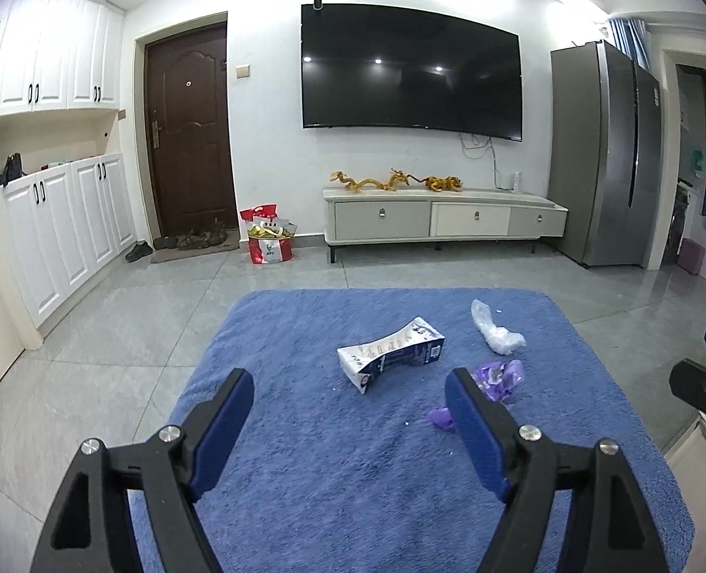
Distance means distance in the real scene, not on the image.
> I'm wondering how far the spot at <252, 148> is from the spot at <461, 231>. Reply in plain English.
That's roughly 1.46 m.
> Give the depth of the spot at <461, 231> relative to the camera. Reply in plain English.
Depth: 1.88 m.
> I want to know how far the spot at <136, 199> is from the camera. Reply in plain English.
It's 2.10 m away.
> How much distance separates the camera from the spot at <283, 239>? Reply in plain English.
1.85 m, roughly.
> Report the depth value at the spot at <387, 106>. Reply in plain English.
Depth: 1.66 m.
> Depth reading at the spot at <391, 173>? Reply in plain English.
Somewhere near 1.83 m.
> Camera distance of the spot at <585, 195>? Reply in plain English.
About 1.67 m.
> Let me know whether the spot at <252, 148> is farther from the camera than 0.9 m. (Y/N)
Y
